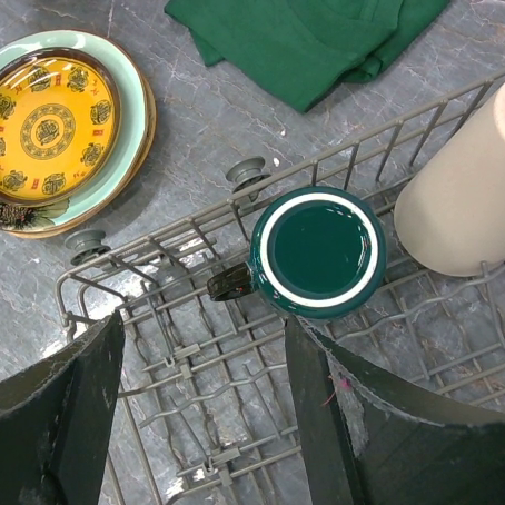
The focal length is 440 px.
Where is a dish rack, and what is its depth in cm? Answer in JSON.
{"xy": [205, 458], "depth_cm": 33.9}
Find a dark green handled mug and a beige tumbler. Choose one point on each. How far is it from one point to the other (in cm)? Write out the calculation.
Dark green handled mug: at (316, 264), depth ≈ 26.0 cm
Beige tumbler: at (494, 184), depth ≈ 22.3 cm
Gap across the image ≈ 9.3 cm
Depth gap = 26.0 - 22.3 = 3.7 cm
Straight-line distance = √(gap across the image² + depth gap²) = √(9.3² + 3.7²) = 10.0 cm
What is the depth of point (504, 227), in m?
0.247
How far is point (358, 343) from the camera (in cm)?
33.4
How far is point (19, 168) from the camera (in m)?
0.394
